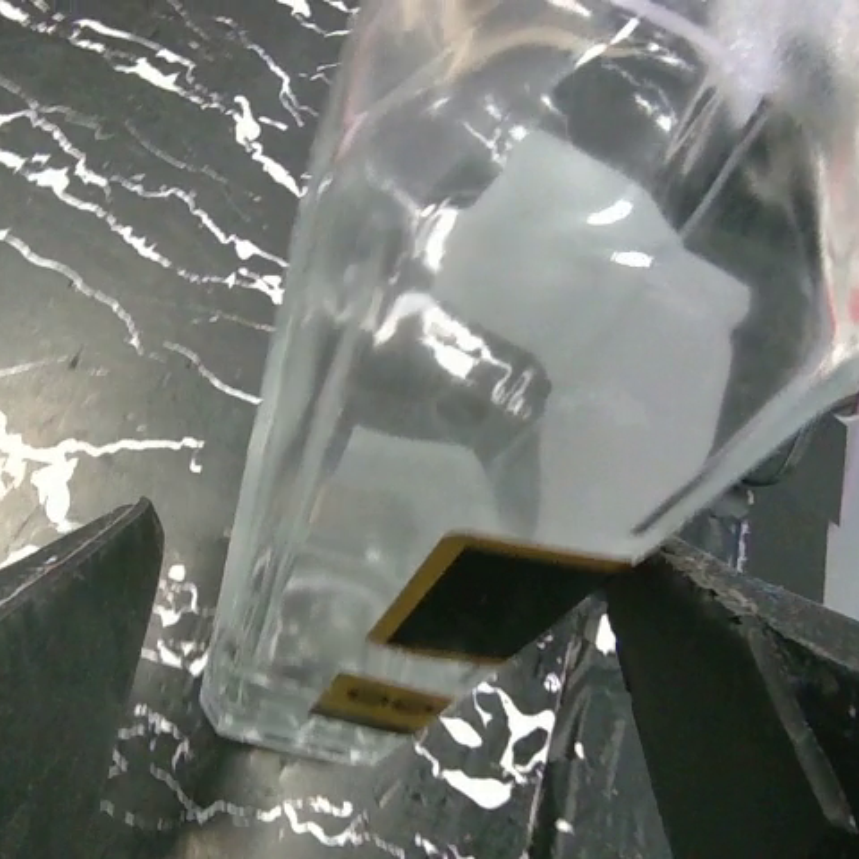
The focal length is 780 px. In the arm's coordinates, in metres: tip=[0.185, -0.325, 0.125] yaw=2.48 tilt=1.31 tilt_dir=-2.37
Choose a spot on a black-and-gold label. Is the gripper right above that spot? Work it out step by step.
Black-and-gold label: pixel (471, 607)
Going straight down, the gripper lands at: (219, 617)
Gap right in the picture ~ 0.003 m
Gap up in the picture ~ -0.019 m
Picture right, in the arm's axes = (cos(yaw), sin(yaw)) = (cos(2.48), sin(2.48)) = (-0.789, 0.614)
Picture up, in the arm's axes = (-sin(yaw), cos(yaw)) = (-0.614, -0.789)
Move = gap right * picture right + gap up * picture up = 0.003 * (-0.789, 0.614) + (-0.019) * (-0.614, -0.789) = (0.009, 0.017) m
Target = tip + move = (0.185, -0.325) + (0.009, 0.017) = (0.194, -0.308) m
Distance to move = sqrt(0.009**2 + 0.017**2) = 0.019 m
Lined up (within 0.02 m)? 0.019 < 0.02, so yes
